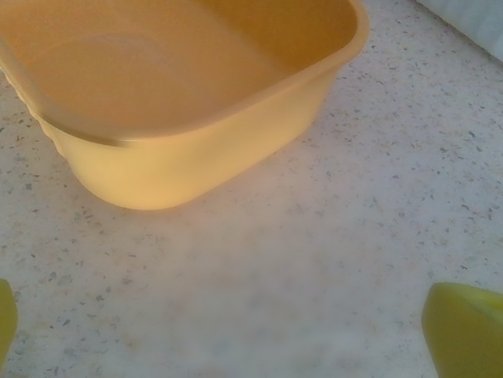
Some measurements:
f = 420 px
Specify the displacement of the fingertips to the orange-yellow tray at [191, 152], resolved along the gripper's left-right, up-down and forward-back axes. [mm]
10 mm to the left, 2 mm up and 71 mm forward to reach the orange-yellow tray at [191, 152].
